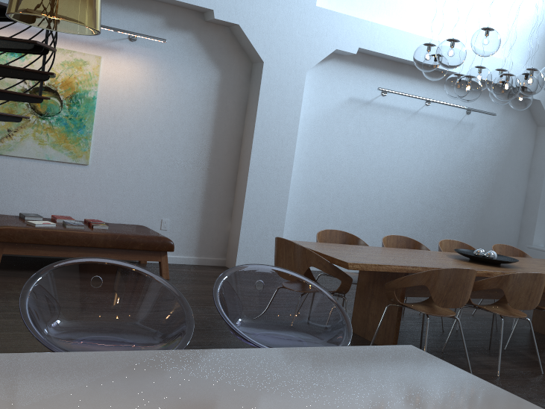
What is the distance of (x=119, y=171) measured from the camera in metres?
7.57

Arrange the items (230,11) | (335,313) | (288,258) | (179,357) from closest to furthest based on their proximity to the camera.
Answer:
(179,357) → (335,313) → (288,258) → (230,11)

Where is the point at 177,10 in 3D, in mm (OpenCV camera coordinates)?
(-1096, -2233, 7645)

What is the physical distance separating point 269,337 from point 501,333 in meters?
3.36

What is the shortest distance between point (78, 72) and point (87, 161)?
972mm

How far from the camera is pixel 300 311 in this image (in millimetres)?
2566

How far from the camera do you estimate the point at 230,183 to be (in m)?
8.24

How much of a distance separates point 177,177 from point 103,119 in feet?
3.60

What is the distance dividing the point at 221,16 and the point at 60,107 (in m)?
2.05

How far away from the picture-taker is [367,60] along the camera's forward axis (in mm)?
8947

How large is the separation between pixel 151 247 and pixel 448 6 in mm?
5641

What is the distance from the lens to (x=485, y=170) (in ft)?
33.6

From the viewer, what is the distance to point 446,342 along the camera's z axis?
5.59 metres

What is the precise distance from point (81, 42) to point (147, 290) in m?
5.59

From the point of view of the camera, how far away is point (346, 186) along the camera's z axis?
356 inches

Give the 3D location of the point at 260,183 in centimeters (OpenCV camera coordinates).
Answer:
(-14, -25, 809)

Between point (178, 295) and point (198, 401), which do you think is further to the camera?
point (178, 295)

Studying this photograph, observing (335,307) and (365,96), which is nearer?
(335,307)

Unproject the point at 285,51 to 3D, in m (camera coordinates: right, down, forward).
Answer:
(0.16, -1.85, 8.02)

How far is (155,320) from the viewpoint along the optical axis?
7.27 ft

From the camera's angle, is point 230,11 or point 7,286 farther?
point 230,11

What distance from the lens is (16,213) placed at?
7115mm

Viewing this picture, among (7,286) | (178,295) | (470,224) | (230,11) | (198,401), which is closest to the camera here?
(198,401)
